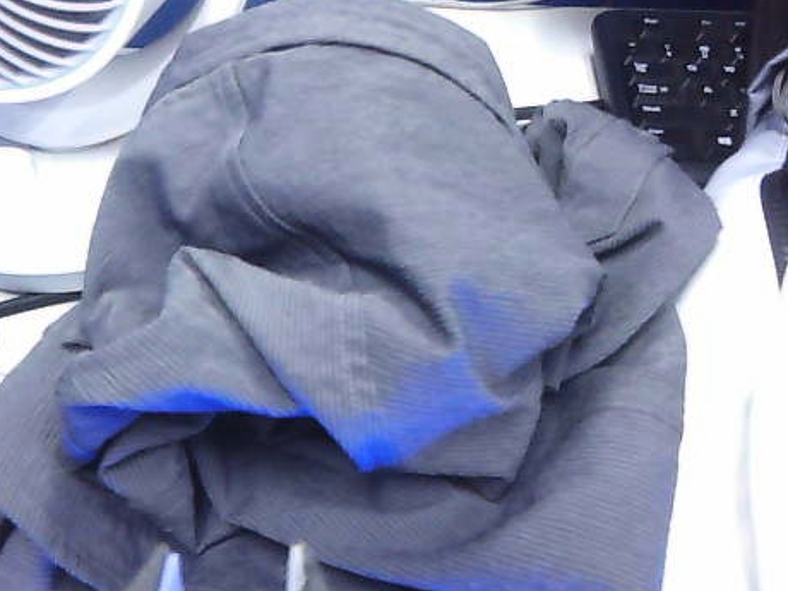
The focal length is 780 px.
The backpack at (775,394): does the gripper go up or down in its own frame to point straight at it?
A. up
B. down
B

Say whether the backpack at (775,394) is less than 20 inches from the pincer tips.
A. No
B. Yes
B

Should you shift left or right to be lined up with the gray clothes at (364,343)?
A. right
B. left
A

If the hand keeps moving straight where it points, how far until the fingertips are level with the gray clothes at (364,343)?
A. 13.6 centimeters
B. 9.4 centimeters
B

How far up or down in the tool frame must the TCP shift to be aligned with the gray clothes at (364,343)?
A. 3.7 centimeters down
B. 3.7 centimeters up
A

